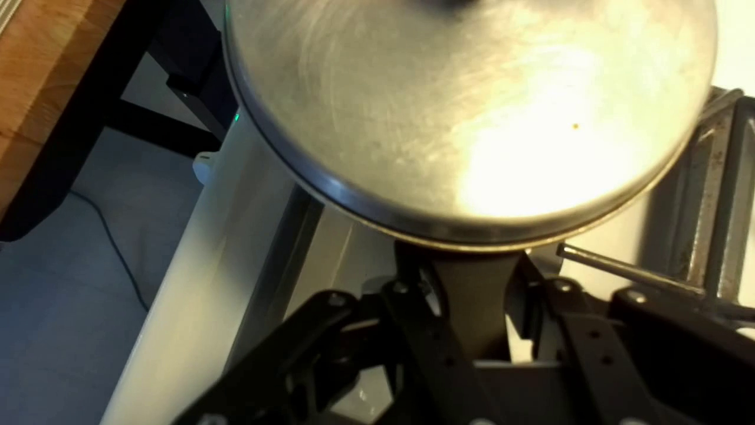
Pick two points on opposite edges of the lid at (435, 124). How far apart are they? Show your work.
Actual size: about 12.1 cm
Endpoints: (257, 124), (693, 124)
Size in pixels = 693 - 257 = 436 px
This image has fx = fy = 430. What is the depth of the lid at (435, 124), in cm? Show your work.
Depth = focal length * actual size / size in pixels = 430 * 12.1 / 436 = 11.9 cm
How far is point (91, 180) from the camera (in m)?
1.227
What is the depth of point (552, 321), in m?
0.107
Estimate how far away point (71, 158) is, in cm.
39.7
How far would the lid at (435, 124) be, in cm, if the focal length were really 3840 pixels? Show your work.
Depth = focal length * actual size / size in pixels = 3840 * 12.1 / 436 = 106.6 cm
